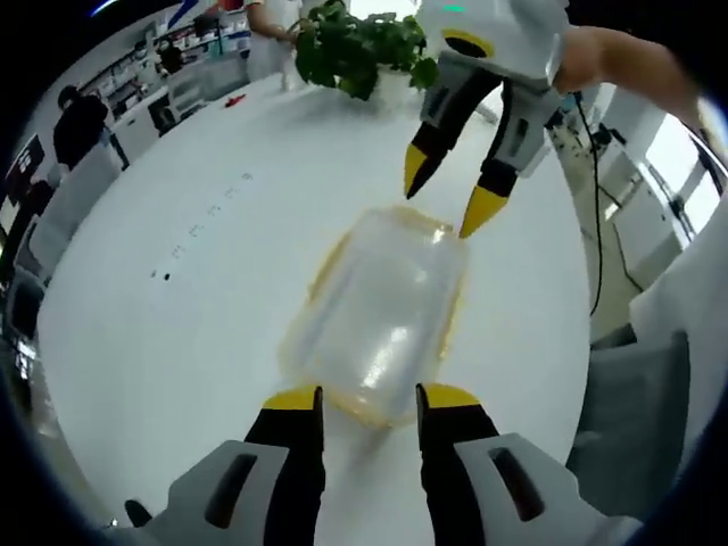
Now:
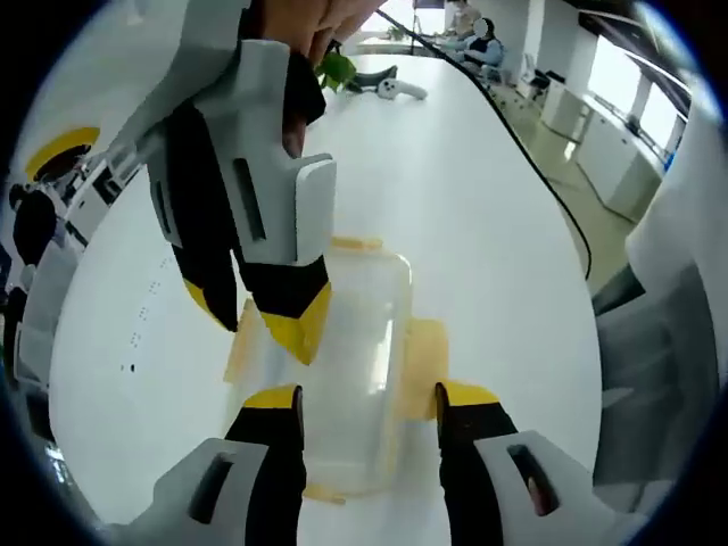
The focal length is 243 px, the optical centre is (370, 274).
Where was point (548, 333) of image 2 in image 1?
[551, 347]
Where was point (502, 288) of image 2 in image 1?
[525, 298]
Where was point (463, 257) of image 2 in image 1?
[501, 264]
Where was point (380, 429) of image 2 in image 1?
[406, 380]
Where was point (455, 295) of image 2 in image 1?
[489, 290]
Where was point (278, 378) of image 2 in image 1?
[329, 314]
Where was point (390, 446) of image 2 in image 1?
[410, 397]
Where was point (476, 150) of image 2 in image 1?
[529, 183]
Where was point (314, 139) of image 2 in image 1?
[395, 128]
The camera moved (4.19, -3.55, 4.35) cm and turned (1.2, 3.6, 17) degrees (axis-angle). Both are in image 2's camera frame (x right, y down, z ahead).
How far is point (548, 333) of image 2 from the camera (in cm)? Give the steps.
Match in image 1: (551, 347)
Lens distortion: too large to triangulate
Depth ≈ 20.1 cm
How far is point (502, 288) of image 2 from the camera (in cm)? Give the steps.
Match in image 1: (525, 298)
Lens distortion: too large to triangulate
Depth ≈ 23.2 cm
